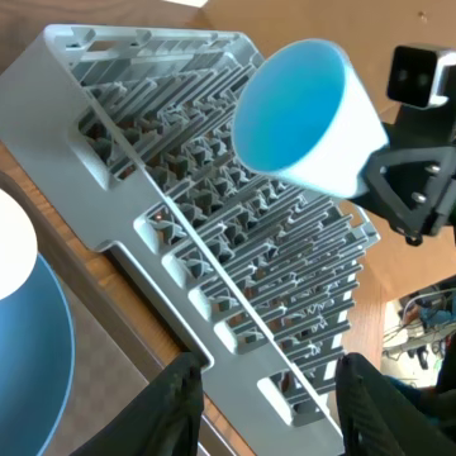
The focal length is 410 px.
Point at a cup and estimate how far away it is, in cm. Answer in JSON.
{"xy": [309, 133], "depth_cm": 24.1}
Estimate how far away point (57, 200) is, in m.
0.368
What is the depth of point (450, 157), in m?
0.270
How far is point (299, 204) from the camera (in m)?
0.747
